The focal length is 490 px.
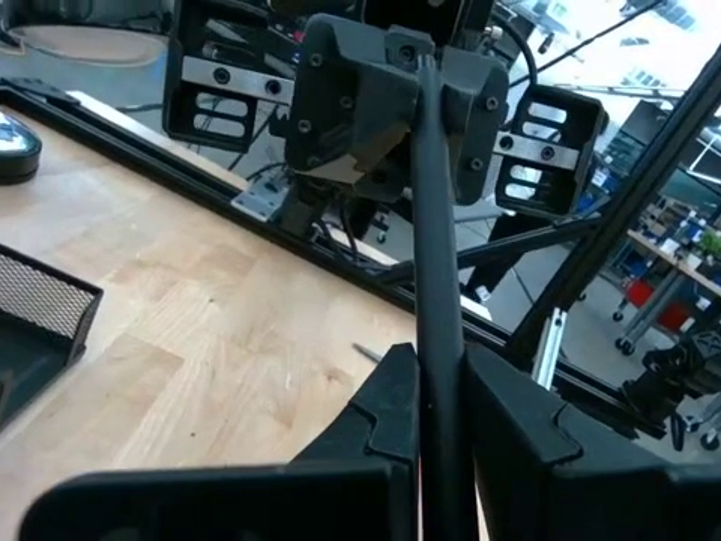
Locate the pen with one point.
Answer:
(427, 406)

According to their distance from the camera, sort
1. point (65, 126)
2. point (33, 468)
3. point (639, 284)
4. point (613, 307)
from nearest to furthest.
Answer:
point (33, 468)
point (65, 126)
point (639, 284)
point (613, 307)

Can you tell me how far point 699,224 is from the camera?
420.4cm

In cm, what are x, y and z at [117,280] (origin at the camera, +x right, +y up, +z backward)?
(-19.9, -0.8, -41.3)

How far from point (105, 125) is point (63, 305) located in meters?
0.419

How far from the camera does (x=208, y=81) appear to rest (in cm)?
20.0

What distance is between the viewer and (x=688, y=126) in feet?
1.772

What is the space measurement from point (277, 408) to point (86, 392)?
0.127m

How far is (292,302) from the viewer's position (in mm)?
521

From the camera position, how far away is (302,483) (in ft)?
0.114

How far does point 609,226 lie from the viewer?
0.589m

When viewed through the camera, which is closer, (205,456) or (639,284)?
(205,456)

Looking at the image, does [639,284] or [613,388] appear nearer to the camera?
[613,388]

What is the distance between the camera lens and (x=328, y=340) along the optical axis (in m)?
0.491

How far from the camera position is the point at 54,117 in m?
0.592

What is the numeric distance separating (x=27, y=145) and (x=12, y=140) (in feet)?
0.037

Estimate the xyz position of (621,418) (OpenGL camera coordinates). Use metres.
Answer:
(0.385, -0.219, -0.687)

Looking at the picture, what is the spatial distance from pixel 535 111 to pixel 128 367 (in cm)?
29.9
